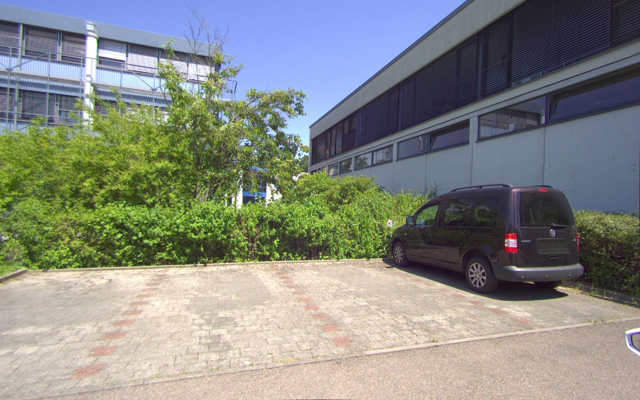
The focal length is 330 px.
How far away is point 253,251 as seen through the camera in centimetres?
853

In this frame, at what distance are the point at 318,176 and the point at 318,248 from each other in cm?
1383

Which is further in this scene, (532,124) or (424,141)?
(424,141)

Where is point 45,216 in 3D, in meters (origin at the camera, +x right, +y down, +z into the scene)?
(-6.04, 0.29, 7.16)

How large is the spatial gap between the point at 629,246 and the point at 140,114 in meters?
10.6

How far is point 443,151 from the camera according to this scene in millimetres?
13996

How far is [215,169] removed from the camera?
29.5ft

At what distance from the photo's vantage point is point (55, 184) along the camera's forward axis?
8057 mm

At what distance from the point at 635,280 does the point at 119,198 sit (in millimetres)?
10538

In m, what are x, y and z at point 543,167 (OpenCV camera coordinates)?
(6.54, -0.99, 9.73)

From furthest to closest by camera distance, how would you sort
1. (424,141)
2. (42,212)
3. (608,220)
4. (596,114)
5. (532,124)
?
(424,141) → (532,124) → (596,114) → (42,212) → (608,220)

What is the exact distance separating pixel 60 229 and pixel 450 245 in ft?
27.1

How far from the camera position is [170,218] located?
749cm

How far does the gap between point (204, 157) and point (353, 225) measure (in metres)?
5.28

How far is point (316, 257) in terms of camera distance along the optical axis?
8975 mm

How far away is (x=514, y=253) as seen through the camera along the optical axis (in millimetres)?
5318

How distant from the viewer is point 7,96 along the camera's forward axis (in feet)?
60.9

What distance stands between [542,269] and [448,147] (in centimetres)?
923

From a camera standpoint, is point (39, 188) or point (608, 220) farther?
point (39, 188)

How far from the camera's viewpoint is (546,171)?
379 inches

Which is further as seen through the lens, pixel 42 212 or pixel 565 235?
pixel 42 212

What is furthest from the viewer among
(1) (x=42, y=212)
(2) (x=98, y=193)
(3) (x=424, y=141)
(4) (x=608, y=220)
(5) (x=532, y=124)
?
(3) (x=424, y=141)

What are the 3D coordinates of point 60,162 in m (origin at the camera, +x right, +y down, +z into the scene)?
(-6.13, -0.90, 7.68)
